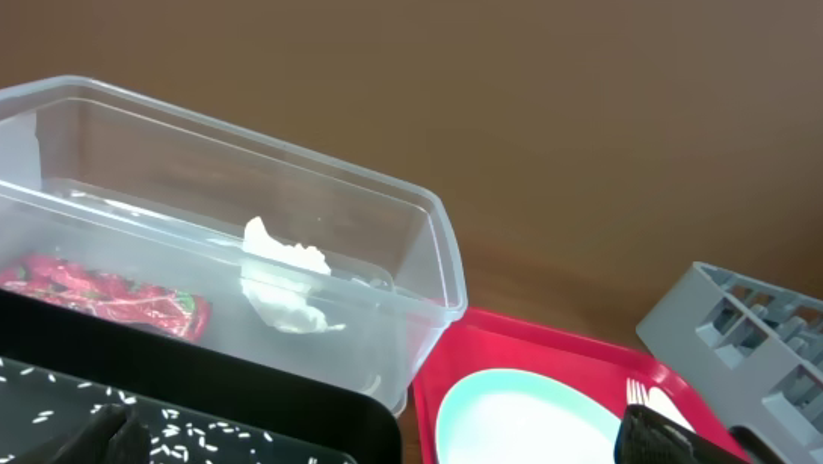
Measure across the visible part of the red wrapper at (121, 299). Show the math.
Real span: about 12.8 cm
Endpoints: (8, 269), (207, 322)
Span in pixels = sqrt((207 - 8)^2 + (322 - 269)^2) = 206 px
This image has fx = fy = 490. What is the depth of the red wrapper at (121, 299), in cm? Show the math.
Distance from the camera = focal length * real span / span in pixels = 490 * 12.8 / 206 = 30.4 cm
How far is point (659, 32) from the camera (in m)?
0.533
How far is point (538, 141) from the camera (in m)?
0.590
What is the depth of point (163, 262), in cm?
26.2
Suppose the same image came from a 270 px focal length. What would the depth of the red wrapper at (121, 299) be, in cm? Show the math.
Distance from the camera = focal length * real span / span in pixels = 270 * 12.8 / 206 = 16.8 cm
